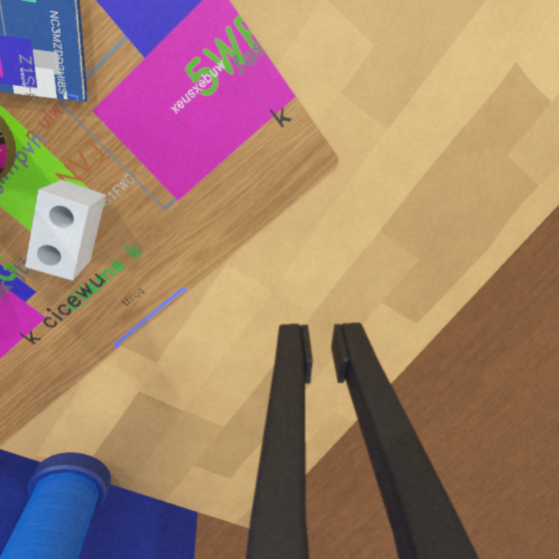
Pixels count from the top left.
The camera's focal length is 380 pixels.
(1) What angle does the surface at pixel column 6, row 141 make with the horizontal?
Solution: About 89°
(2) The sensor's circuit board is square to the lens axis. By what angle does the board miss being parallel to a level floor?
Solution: About 25°
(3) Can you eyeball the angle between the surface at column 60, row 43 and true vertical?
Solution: About 90°
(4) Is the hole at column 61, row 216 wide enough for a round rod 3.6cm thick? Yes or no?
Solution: No
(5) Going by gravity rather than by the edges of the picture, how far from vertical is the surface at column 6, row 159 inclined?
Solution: About 1°
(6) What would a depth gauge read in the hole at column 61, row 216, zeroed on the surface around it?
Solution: About 3.0cm
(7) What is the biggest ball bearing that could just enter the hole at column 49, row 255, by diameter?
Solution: About 1.9cm
